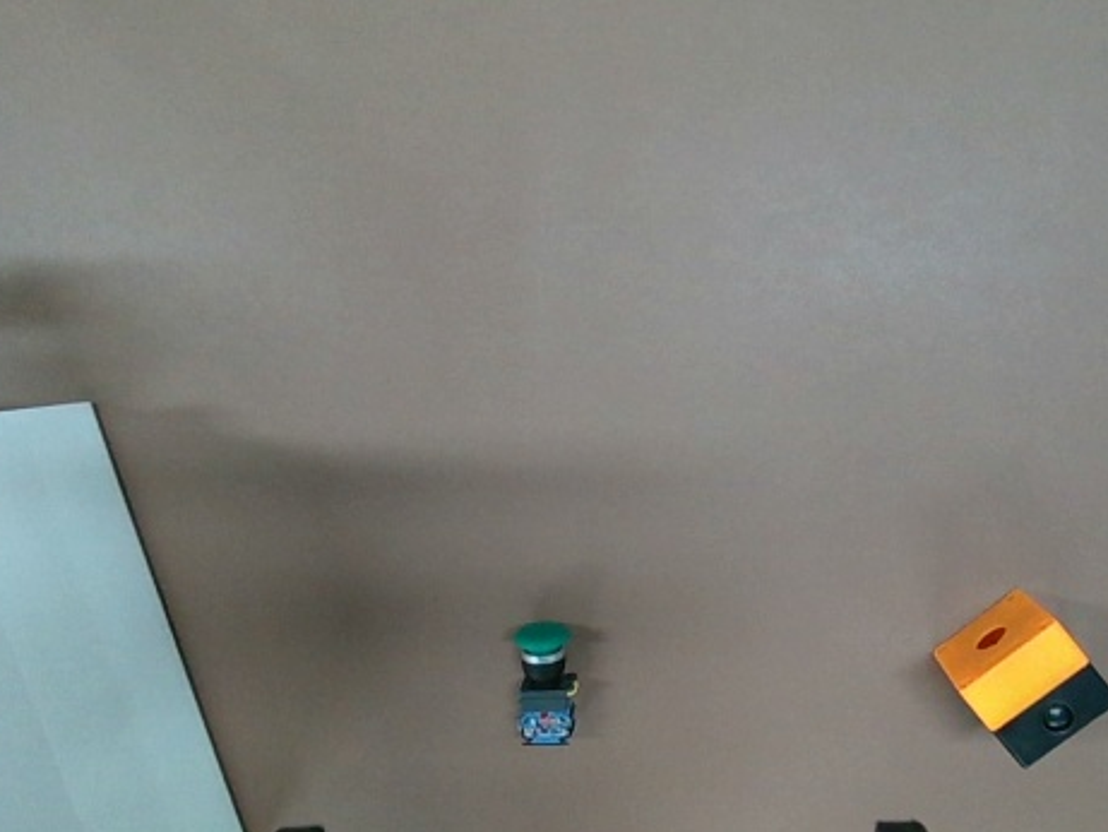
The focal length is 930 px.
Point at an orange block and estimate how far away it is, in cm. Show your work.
Pixel: (1005, 660)
Edge pixels: (960, 694), (1059, 621)
Size in pixels = √((1059 - 960)² + (694 - 621)²) = 123 px
Real size ≈ 7.2 cm
Depth = focal length × real size / size in pixels = 930 × 7.2 / 123 = 54.4 cm
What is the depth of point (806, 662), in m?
0.64
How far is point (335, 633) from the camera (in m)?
0.65
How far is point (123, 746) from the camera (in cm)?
57.4
